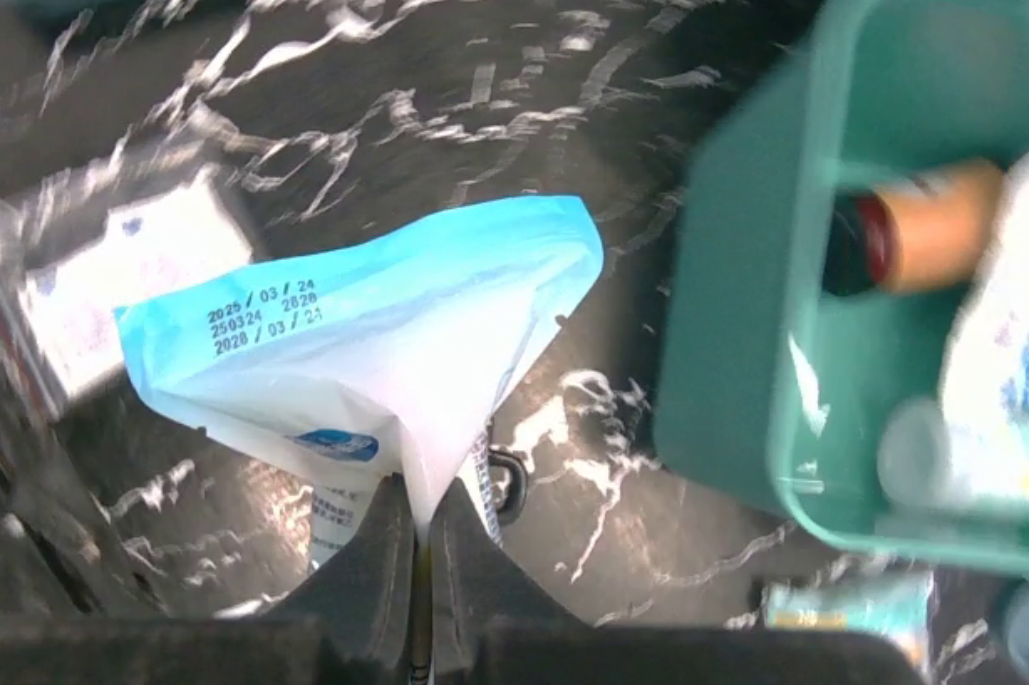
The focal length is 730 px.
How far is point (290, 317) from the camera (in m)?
0.132
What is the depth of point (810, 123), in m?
0.199
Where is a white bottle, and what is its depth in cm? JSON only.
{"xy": [1021, 469], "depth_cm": 27.1}
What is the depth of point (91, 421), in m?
0.312
